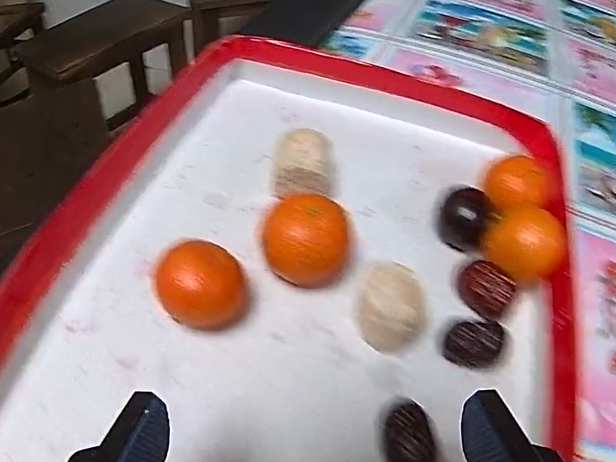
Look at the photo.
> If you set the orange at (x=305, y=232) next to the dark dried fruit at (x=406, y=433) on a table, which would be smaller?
The dark dried fruit
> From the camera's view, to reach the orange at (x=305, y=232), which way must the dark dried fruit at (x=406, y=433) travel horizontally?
Left
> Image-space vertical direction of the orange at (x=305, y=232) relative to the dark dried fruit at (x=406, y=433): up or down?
Up
